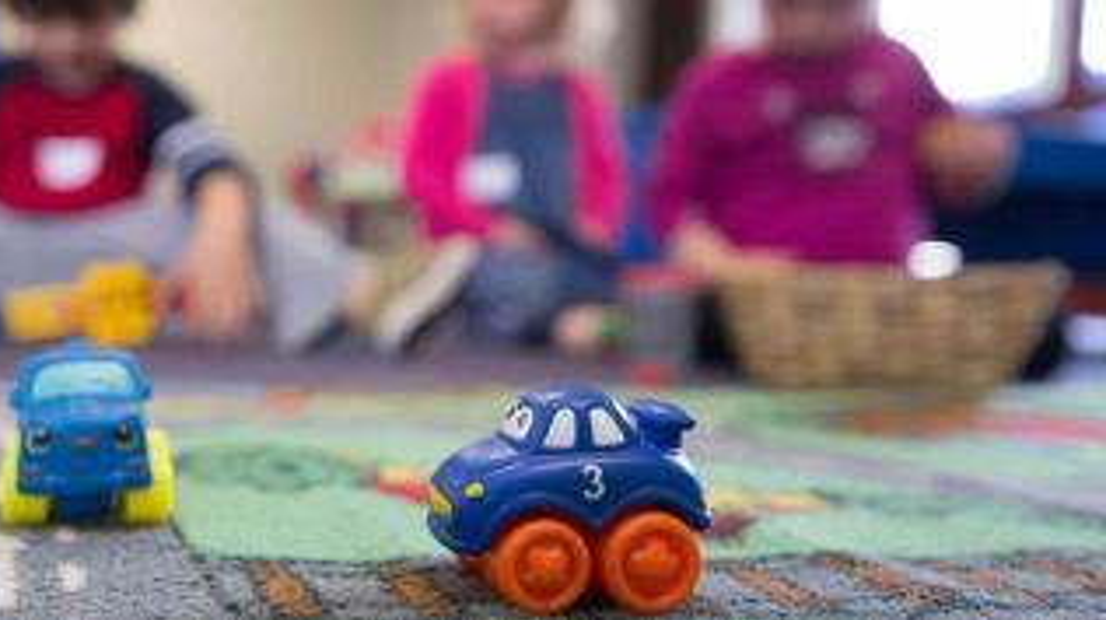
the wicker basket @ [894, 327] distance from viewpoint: 192.0 centimeters
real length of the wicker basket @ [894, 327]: 27.0 centimeters
